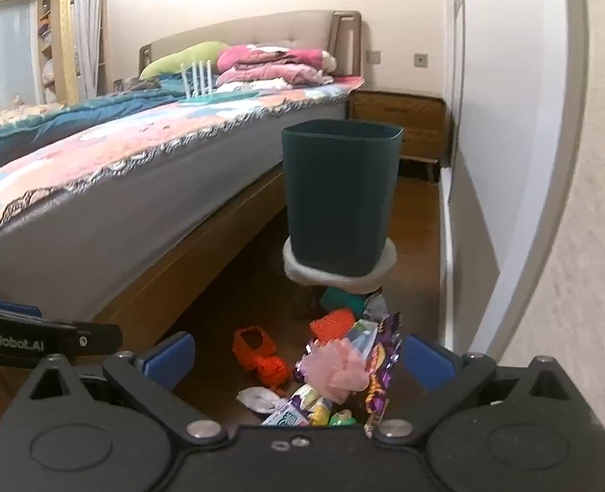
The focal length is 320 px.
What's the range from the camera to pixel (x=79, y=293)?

15.4 inches

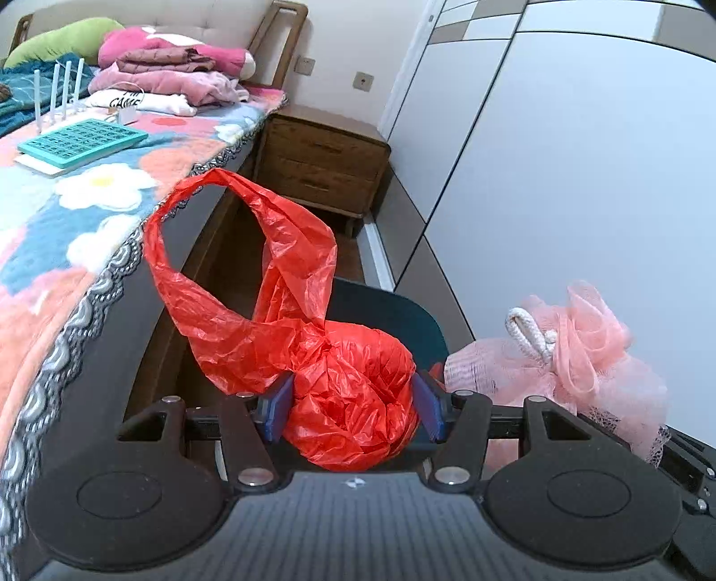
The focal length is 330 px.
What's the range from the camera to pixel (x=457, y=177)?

30.0 inches

